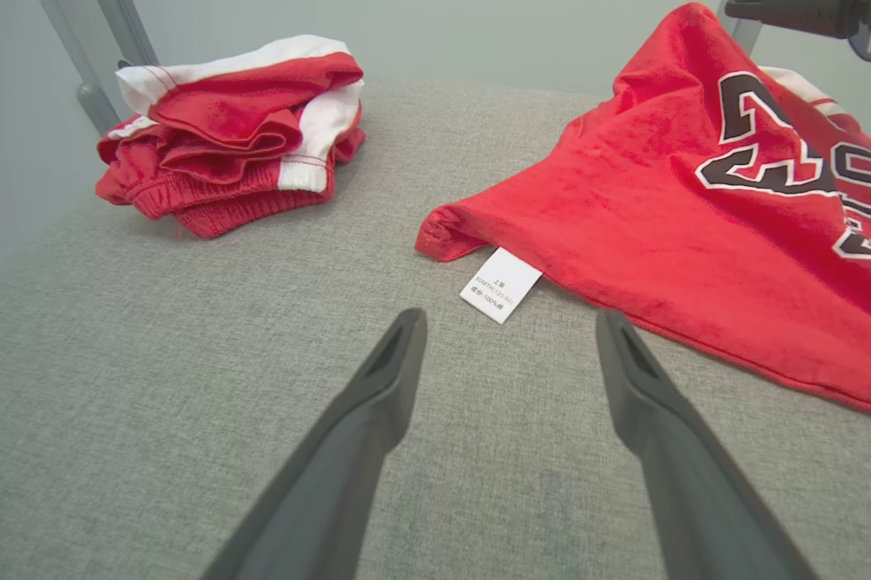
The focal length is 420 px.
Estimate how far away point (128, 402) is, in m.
0.167
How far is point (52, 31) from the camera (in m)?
0.609
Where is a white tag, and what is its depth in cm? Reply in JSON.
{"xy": [499, 284], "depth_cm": 20.2}
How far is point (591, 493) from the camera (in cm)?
15.0
